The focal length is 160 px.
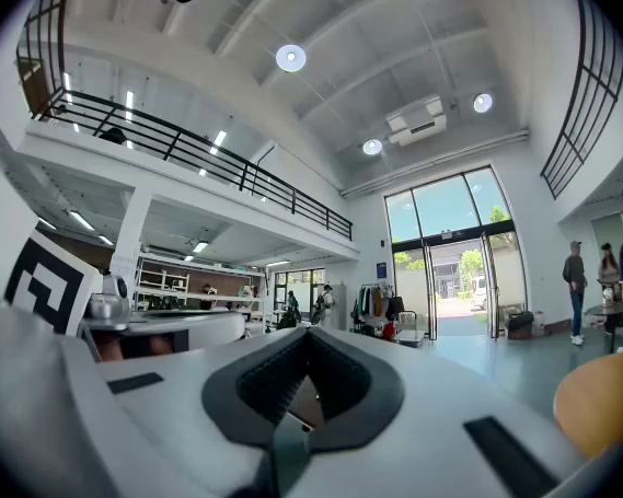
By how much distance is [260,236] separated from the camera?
3.752m

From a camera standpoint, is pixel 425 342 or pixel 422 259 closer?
pixel 425 342

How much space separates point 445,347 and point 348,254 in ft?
10.561

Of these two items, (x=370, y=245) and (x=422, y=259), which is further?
(x=370, y=245)

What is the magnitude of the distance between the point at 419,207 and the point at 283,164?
3.977 metres

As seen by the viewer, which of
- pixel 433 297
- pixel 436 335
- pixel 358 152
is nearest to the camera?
pixel 436 335

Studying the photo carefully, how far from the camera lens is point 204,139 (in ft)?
7.315

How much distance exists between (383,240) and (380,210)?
978 millimetres

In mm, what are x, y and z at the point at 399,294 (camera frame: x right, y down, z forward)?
(2409, 1269, 4163)

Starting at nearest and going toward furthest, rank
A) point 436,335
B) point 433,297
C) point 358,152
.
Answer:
point 436,335 → point 433,297 → point 358,152

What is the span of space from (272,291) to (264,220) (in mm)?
5413

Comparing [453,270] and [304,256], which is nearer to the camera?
[453,270]

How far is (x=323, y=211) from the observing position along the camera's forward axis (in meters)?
4.369

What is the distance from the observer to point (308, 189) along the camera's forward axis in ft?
13.732

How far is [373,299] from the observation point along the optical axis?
404.0 centimetres

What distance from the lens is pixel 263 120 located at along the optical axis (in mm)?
3291

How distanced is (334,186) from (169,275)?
6.751m

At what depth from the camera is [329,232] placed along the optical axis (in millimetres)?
3921

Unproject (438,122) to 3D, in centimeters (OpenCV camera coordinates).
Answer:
(300.3, -296.9, 271.5)

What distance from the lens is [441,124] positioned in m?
2.739

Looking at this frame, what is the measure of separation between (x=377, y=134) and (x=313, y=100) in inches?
80.92

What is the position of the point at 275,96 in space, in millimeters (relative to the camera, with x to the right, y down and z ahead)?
(-938, -4014, 3349)

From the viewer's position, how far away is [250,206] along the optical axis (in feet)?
8.133
